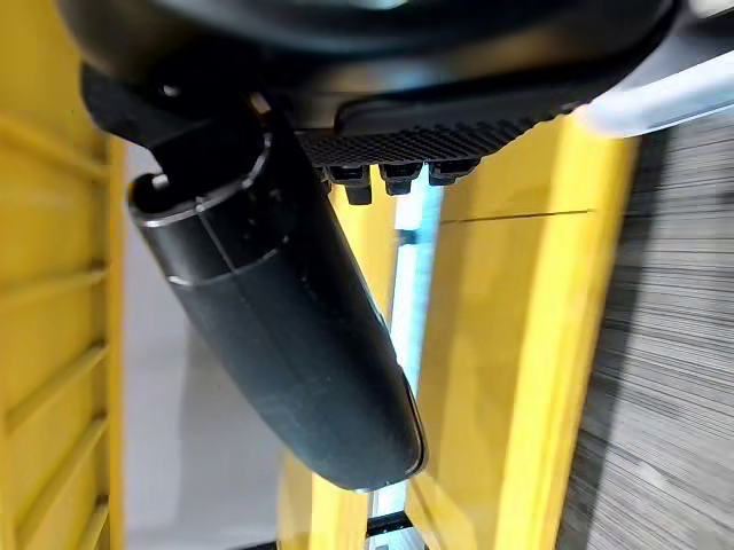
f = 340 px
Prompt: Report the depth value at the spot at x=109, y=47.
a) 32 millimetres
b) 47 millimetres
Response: b

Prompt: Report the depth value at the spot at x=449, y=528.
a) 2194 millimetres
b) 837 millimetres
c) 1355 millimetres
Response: b

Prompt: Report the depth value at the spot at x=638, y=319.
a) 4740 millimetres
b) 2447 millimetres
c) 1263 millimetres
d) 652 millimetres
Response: d

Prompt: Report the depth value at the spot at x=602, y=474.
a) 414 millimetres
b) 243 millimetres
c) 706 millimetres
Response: c

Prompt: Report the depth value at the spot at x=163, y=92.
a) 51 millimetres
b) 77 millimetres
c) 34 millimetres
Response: a

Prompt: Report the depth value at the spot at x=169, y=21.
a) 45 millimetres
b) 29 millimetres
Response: a

